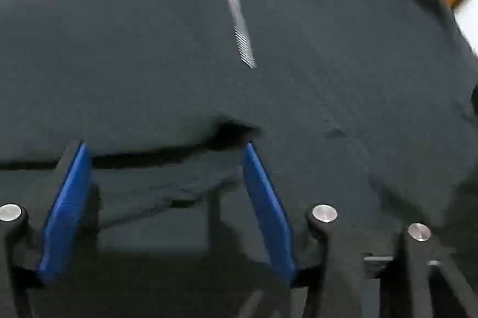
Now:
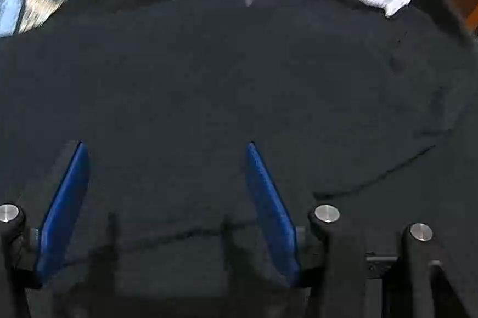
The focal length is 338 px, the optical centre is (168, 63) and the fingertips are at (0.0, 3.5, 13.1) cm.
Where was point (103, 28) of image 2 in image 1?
out of view
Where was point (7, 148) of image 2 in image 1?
out of view
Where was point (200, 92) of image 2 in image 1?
[173, 55]
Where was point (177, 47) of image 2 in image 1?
[148, 6]
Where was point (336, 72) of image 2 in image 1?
[316, 41]
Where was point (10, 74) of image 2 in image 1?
out of view
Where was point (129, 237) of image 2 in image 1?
[109, 209]
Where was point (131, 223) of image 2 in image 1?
[106, 195]
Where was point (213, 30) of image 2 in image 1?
out of view
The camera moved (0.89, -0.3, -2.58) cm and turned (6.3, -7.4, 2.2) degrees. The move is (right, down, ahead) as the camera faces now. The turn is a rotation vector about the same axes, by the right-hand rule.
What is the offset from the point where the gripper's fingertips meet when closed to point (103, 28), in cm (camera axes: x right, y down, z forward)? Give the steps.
In image 1: out of view, so can't triangulate
Depth ≈ 30.5 cm
Right of the camera = (x - centre x) * depth / focal length = (103 - 168) * 30.5 / 338 = -5.9 cm
Down from the camera = (y - centre y) * depth / focal length = (28 - 63) * 30.5 / 338 = -3.2 cm
From the fingertips = (right, down, depth) - fingertips = (-5.9, -3.2, 30.5) - (0.0, 3.5, 13.1) = (-5.9, -6.7, 17.4) cm
Between the fingers? no
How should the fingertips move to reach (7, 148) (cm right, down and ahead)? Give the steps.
In image 1: out of view, so can't triangulate
Depth ≈ 23.3 cm
Right of the camera ≈ -12.3 cm
Down from the camera ≈ 6.5 cm
From the fingertips = (right, down, depth) - fingertips = (-12.3, 6.5, 23.3) - (0.0, 3.5, 13.1) = (-12.3, 3.0, 10.2) cm
Between the fingers? no
